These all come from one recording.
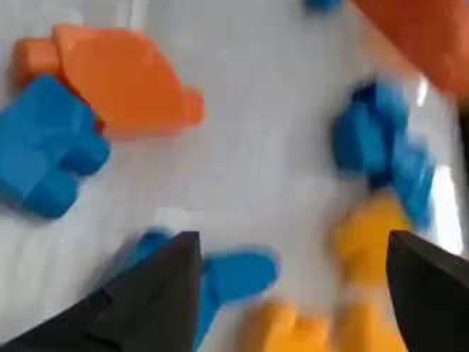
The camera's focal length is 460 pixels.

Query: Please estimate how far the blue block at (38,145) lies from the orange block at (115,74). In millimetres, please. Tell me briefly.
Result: 67 millimetres
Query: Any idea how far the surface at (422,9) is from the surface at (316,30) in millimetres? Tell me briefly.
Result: Around 270 millimetres.
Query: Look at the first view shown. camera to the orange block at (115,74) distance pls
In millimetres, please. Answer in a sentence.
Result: Its depth is about 283 millimetres.
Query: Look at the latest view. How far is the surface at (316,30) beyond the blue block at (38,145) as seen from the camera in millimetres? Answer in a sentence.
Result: I'd say 217 millimetres.
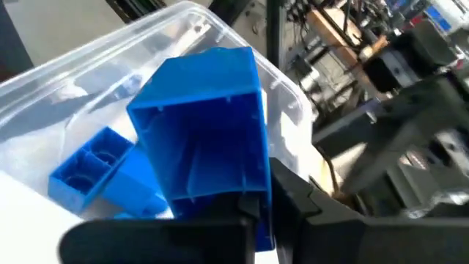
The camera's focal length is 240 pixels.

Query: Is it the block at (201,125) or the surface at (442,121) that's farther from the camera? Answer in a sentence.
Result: The surface at (442,121) is further.
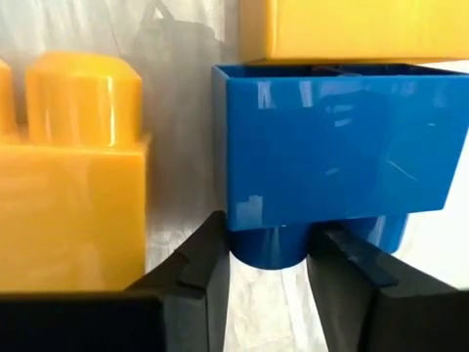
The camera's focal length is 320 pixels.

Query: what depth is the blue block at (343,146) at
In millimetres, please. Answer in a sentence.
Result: That's 76 millimetres.
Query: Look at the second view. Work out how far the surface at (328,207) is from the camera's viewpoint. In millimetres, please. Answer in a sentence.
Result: That's 64 millimetres.
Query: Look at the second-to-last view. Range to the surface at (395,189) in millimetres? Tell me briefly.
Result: Looks like 319 millimetres.
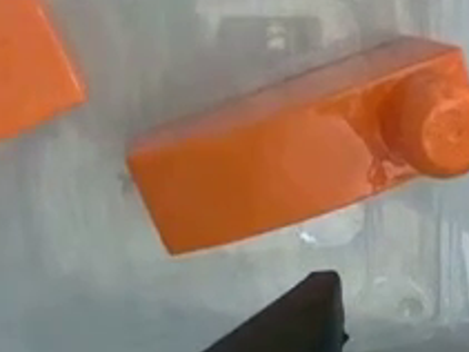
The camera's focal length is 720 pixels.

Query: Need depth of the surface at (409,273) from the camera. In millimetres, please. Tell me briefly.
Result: Depth: 255 millimetres.
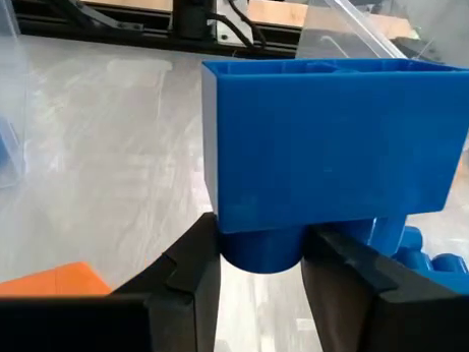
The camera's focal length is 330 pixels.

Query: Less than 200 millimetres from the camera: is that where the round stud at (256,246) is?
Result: Yes.
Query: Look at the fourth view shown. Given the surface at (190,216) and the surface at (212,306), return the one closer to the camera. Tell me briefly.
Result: The surface at (190,216), by the look of it.
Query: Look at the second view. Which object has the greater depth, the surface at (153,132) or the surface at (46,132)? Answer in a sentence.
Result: The surface at (46,132) is farther.
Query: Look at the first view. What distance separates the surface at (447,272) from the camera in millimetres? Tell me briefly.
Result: Roughly 81 millimetres.
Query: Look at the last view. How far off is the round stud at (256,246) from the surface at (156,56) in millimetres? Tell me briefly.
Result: Somewhere around 424 millimetres.
